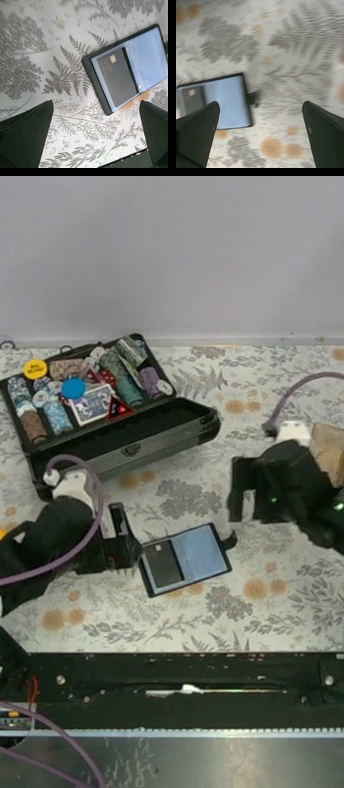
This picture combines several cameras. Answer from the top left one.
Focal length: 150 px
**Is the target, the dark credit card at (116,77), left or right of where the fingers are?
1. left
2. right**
2

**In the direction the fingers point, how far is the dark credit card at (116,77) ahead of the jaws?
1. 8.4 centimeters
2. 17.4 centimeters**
1

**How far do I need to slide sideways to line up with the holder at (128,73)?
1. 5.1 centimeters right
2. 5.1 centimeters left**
1

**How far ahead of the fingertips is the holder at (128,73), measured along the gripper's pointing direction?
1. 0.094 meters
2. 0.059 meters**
1

